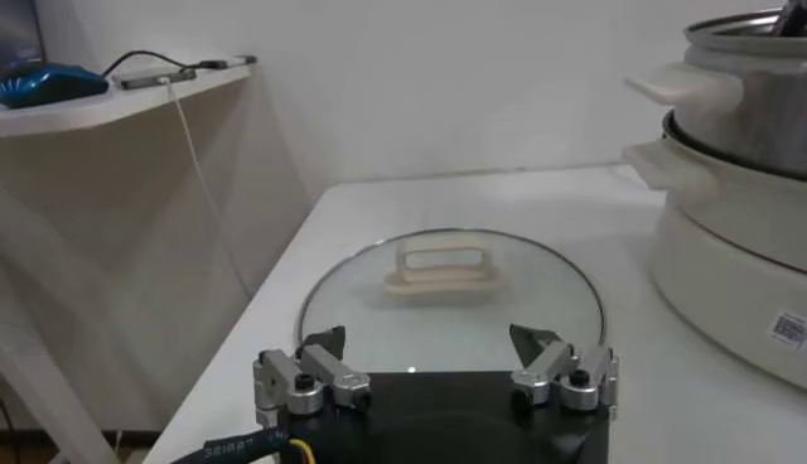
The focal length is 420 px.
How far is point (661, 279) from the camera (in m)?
0.367
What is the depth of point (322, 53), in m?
0.636
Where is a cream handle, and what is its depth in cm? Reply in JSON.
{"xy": [682, 86], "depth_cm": 26.5}
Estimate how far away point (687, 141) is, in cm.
30.0
